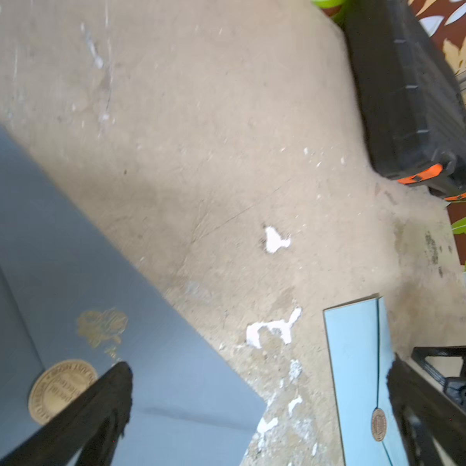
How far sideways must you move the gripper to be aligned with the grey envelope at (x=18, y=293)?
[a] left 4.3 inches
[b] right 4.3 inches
a
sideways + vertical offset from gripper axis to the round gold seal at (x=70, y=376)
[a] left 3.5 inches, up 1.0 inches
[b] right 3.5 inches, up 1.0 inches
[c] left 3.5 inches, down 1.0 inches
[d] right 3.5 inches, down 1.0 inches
c
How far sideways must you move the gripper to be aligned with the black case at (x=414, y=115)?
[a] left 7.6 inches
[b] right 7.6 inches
b
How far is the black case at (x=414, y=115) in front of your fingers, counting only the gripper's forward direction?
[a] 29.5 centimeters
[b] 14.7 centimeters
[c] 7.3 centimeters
a
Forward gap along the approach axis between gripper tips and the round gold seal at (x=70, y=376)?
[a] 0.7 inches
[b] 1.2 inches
a
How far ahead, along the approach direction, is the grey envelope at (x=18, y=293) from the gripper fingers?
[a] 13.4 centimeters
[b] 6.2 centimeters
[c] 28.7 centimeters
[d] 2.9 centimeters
d
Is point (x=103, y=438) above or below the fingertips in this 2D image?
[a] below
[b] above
a
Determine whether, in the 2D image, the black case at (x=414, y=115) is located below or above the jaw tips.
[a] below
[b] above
b
